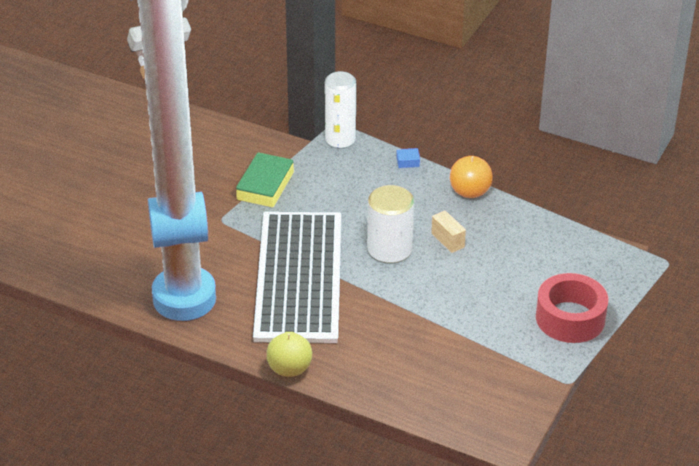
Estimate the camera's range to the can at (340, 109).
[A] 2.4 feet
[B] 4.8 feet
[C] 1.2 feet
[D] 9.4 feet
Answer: D
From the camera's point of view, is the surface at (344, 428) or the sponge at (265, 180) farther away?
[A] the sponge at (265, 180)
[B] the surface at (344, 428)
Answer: B
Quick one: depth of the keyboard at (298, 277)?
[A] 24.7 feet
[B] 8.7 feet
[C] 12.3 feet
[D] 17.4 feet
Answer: B
